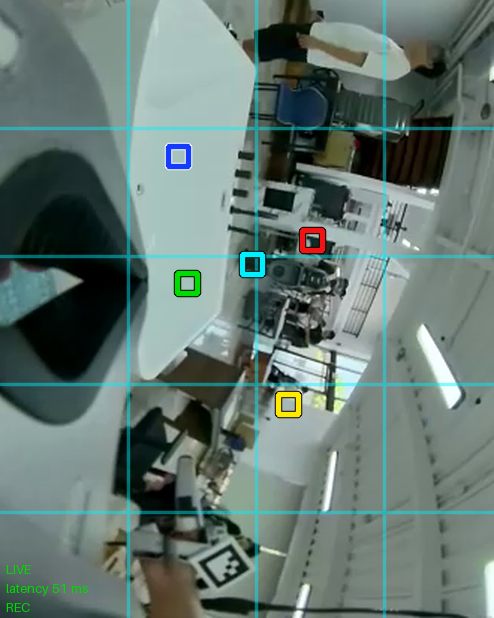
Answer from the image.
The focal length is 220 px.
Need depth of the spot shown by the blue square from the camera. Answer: Close to 3.4 feet.
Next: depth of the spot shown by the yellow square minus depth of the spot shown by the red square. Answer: The gap is 8.9 feet.
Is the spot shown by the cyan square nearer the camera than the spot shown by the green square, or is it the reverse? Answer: Should be the spot shown by the green square.
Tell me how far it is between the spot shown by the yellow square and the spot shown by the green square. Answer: Around 19.0 feet, point to point.
